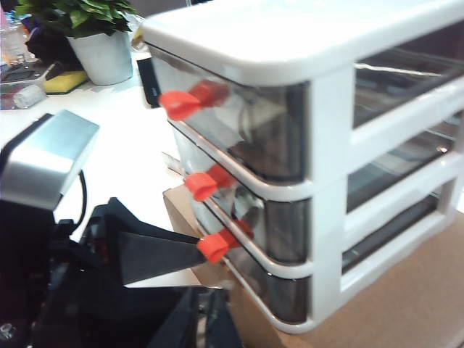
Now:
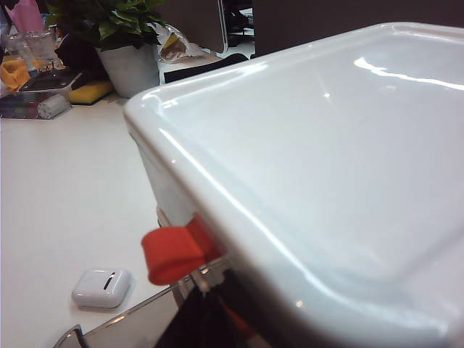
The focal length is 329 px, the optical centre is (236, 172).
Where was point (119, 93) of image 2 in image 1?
[93, 81]
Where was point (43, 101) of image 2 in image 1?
[18, 91]
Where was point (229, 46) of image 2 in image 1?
hidden
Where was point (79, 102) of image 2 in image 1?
[54, 92]
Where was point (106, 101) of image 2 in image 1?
[82, 90]
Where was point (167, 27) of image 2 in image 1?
[136, 17]
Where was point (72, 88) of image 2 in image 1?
[46, 79]
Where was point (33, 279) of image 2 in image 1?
hidden
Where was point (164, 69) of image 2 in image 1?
[136, 57]
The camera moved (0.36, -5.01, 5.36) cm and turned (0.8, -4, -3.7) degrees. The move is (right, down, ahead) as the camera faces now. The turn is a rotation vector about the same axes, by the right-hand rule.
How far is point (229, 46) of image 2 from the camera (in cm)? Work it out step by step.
In image 1: hidden, so can't triangulate
Estimated depth: about 124.4 cm
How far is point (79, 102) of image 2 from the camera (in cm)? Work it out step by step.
In image 1: (54, 92)
Lens distortion: small
Corrected for the turn = (54, 92) rotated by (-0.8, 4, 3.7) degrees = (89, 89)
Disparity in y = 89 - 102 = -13 px
Pixels from centre = 89 - 172 = -83 px
Depth = (focal length * move down - pixels from centre * move ahead) / disparity = (329 * (-5.01) - (-83) * 5.36) / (-13) = (-1648.29 - (-444.88)) / (-13) = -1203.41 / (-13) = 92.6 cm
